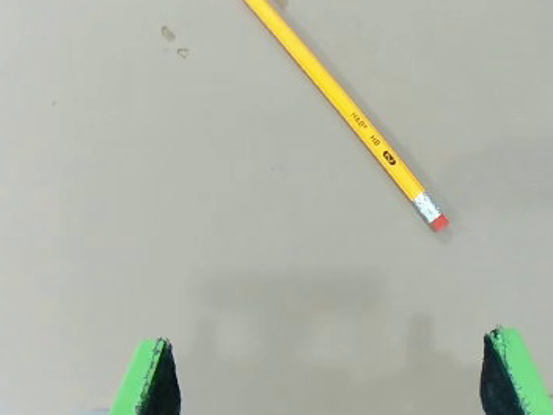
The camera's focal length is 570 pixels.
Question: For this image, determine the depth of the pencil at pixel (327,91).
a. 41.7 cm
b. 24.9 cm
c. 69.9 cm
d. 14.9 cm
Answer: b.

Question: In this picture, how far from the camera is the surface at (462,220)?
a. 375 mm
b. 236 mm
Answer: b.

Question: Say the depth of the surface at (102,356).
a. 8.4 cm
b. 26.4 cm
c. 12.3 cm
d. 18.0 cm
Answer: b.

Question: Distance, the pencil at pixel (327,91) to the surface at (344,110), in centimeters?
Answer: 1.2 cm

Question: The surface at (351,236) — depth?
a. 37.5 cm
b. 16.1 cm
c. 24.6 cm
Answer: c.

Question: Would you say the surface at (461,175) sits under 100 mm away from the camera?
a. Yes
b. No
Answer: b.

